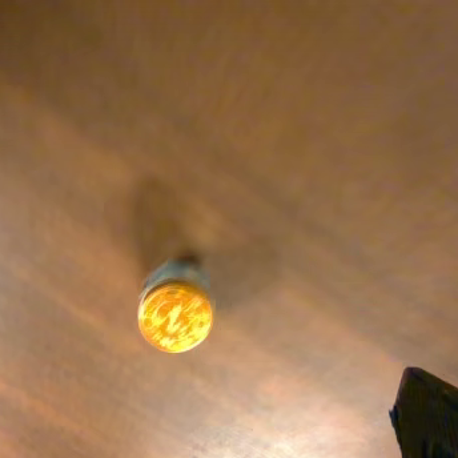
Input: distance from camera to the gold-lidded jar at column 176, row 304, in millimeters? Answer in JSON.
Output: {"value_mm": 239}
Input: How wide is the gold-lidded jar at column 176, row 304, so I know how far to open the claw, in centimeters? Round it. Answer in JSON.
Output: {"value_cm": 4}
